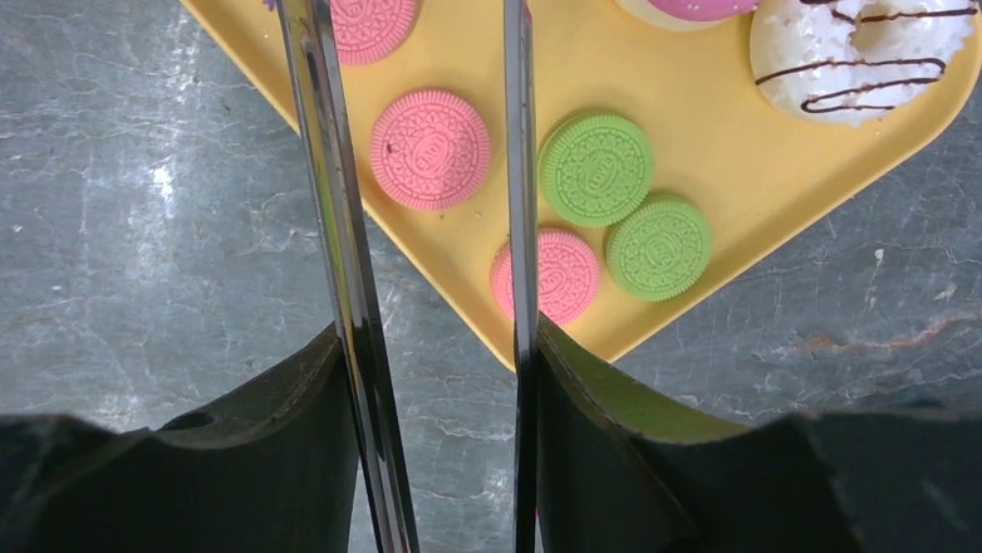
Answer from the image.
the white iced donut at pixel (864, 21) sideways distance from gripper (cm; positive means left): -14.6
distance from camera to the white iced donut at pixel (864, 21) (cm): 18.4
